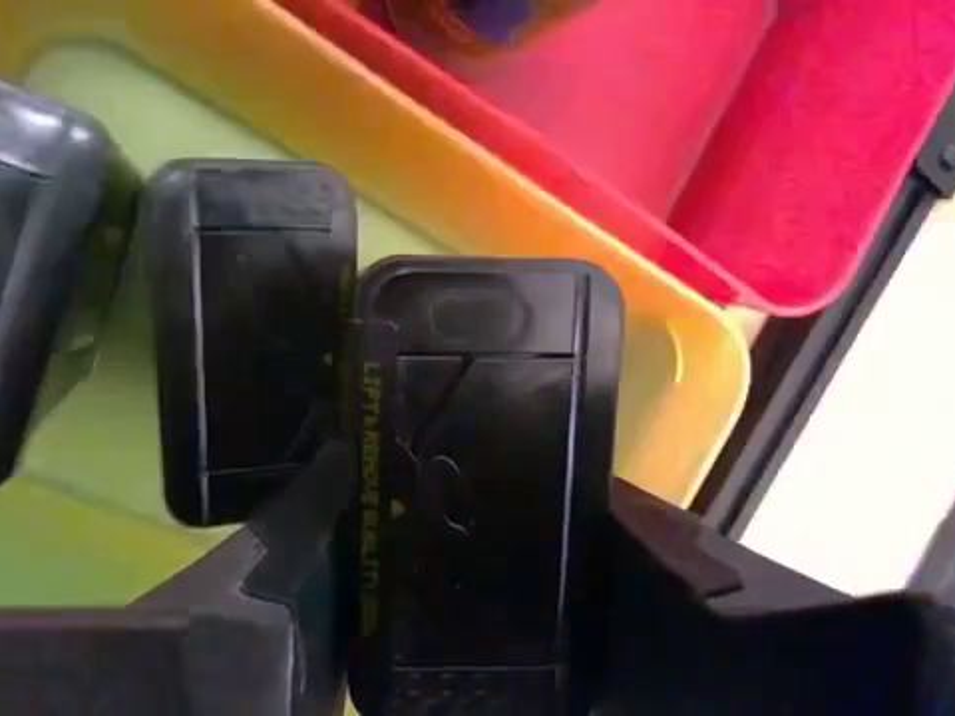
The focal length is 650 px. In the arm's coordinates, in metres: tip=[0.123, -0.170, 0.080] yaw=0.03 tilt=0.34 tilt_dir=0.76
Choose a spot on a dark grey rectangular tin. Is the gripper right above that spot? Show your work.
Dark grey rectangular tin: pixel (480, 448)
Where the gripper would land: (354, 388)
Offset right in the picture ≈ -0.009 m (as if seen from straight overhead; perspective puts the point's pixel right of the landing spot)
Offset up in the picture ≈ 0.013 m (as if seen from straight overhead; perspective puts the point's pixel below the landing spot)
Picture right, in the arm's axes = (cos(yaw), sin(yaw)) = (cos(0.03), sin(0.03)) = (1.000, 0.030)
Picture up, in the arm's axes = (-sin(yaw), cos(yaw)) = (-0.030, 1.000)
Move = offset right · picture right + offset up · picture up = -0.009 · (1.000, 0.030) + 0.013 · (-0.030, 1.000) = (-0.009, 0.013) m
Goal = tip + move = (0.123, -0.170) + (-0.009, 0.013) = (0.114, -0.157) m
Distance to move = √((-0.009)² + 0.013²) = 0.016 m
Lined up (within 0.02 m)? 0.016 < 0.02, so yes
